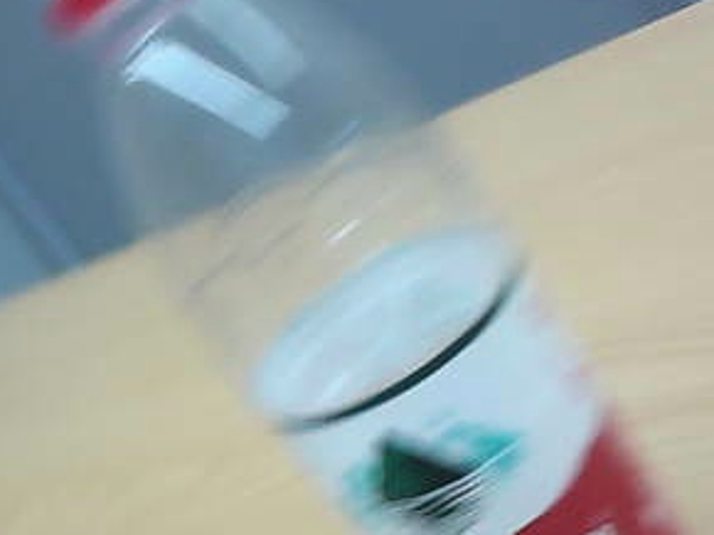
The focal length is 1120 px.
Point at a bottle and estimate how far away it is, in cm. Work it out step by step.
Location: (380, 319)
Edge pixels: (268, 418), (514, 250)
Size in pixels = sqrt((514 - 268)**2 + (418 - 250)**2) = 298 px
Actual size ~ 5.6 cm
Distance from the camera = focal length * actual size / size in pixels = 1120 * 5.6 / 298 = 21.0 cm
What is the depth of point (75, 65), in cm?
243.5
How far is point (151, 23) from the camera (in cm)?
19.0
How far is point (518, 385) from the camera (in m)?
0.209
